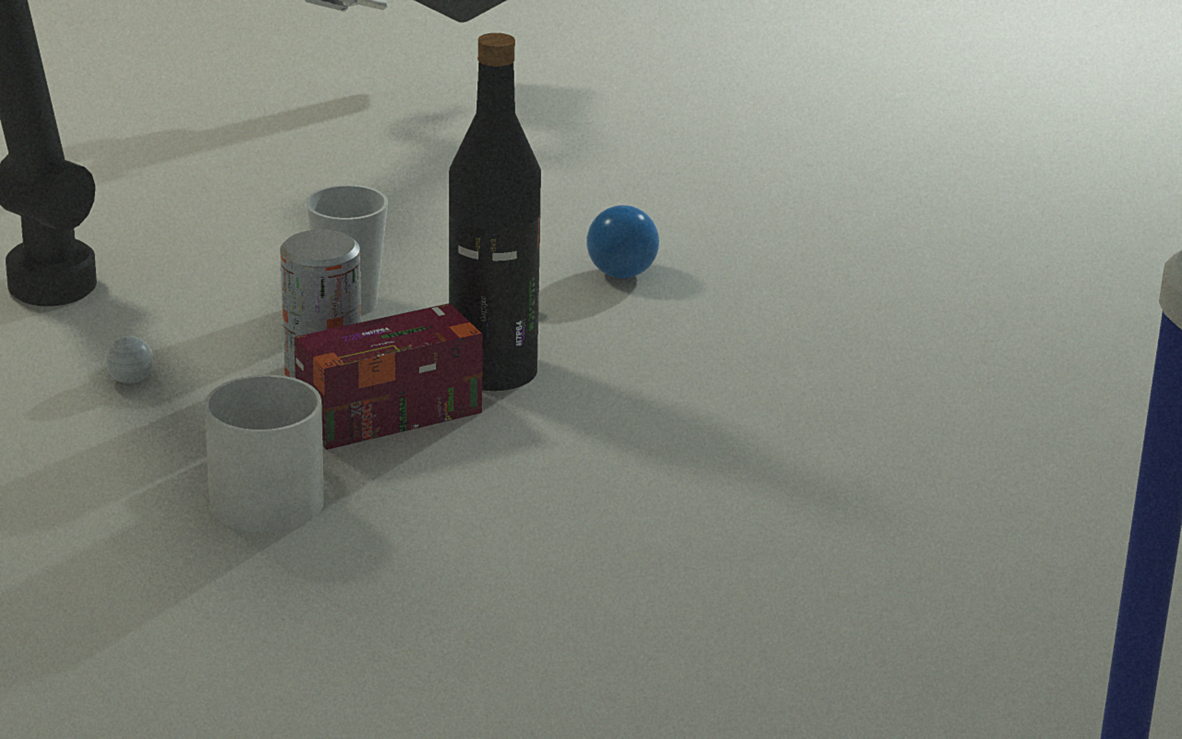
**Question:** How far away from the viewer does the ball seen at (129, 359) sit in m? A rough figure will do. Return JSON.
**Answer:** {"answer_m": 2.2}

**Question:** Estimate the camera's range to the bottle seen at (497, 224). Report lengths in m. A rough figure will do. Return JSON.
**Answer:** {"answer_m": 2.2}

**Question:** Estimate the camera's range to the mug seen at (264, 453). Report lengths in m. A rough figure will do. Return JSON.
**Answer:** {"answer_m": 2.0}

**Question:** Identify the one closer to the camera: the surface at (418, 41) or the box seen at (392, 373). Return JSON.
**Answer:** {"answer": "box seen at (392, 373)"}

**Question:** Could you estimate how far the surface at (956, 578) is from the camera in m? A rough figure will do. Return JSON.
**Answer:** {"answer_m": 2.0}

